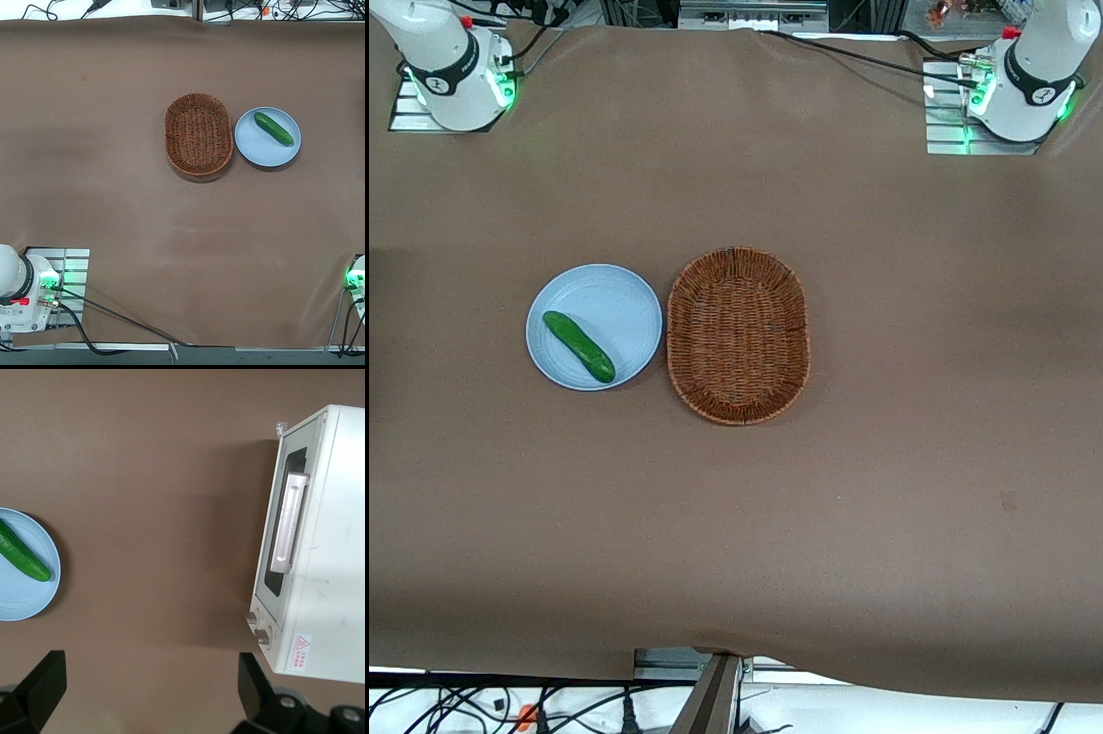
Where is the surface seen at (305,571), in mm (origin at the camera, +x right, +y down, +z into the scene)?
(159, 25, 383)

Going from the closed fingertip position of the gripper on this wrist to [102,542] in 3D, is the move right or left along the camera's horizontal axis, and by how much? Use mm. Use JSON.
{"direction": "left", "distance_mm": 146}

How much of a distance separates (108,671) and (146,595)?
191 millimetres

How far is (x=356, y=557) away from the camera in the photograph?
37.8 cm

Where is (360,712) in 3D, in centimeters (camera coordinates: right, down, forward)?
(5.3, 4.8, 8.8)

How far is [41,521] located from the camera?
565 millimetres

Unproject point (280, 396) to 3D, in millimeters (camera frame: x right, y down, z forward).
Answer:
(182, -286, 542)

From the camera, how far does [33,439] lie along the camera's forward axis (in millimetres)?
538

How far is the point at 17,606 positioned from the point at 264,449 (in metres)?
0.577

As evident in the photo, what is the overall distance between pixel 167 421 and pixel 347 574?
15.65 inches

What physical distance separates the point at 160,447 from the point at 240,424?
0.505 ft

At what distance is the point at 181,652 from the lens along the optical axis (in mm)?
625

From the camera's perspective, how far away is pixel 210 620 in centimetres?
61.4

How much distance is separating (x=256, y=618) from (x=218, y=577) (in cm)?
11.7

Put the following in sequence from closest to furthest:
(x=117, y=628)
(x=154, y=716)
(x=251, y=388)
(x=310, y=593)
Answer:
(x=310, y=593)
(x=251, y=388)
(x=117, y=628)
(x=154, y=716)

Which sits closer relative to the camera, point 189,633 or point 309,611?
point 309,611

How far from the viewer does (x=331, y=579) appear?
1.260ft

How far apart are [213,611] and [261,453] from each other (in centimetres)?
32.9

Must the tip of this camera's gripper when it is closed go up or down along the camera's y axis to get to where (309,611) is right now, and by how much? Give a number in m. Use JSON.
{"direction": "down", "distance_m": 0.027}

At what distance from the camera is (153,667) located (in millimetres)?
629

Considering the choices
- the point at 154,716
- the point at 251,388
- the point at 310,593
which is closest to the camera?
the point at 310,593

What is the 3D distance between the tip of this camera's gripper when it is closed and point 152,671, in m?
0.522

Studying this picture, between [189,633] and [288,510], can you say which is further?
[189,633]

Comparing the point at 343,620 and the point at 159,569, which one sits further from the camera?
the point at 159,569

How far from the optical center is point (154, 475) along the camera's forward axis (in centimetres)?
55.9

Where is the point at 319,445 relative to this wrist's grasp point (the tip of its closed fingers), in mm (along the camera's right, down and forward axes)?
(181, -184, 206)

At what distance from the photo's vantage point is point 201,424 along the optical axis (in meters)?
0.546
